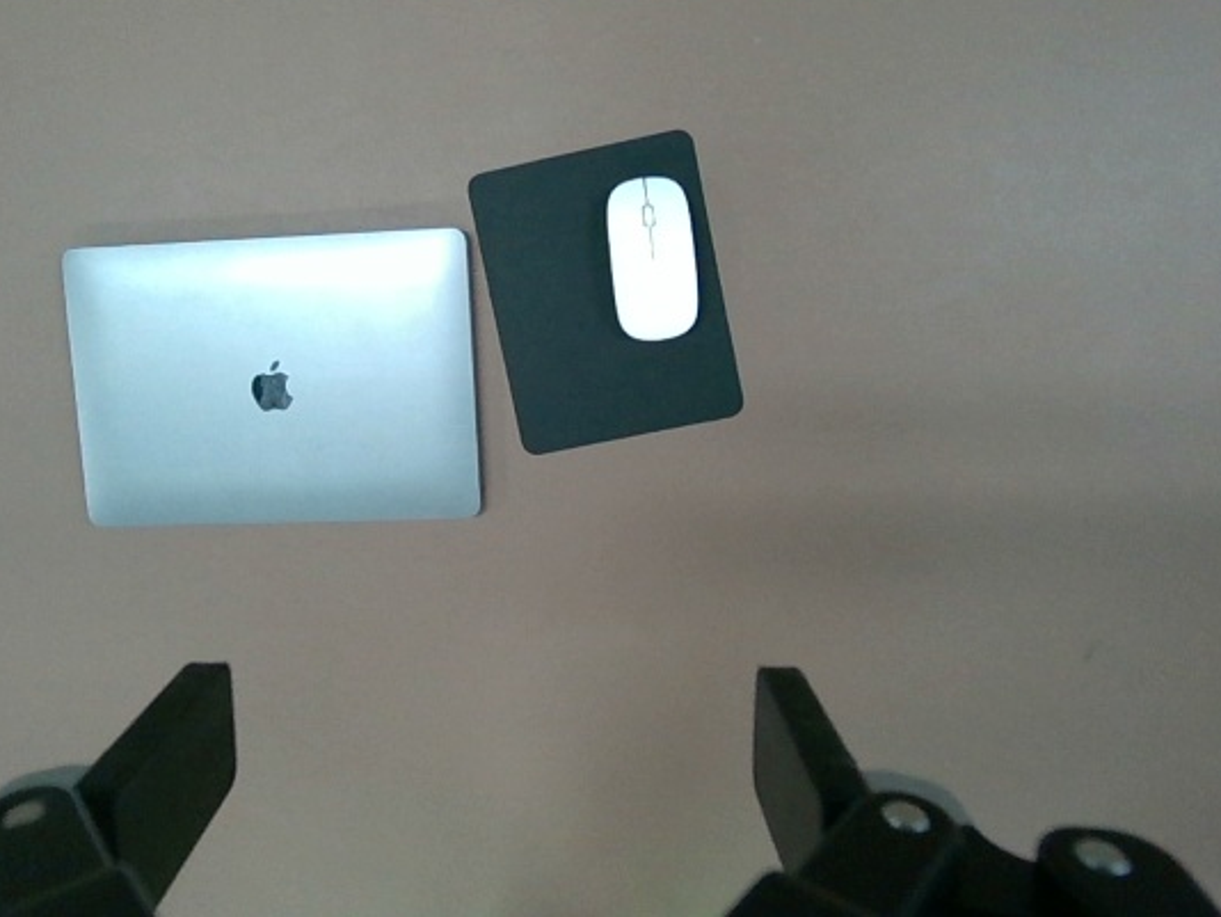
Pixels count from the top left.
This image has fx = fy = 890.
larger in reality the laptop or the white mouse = the laptop
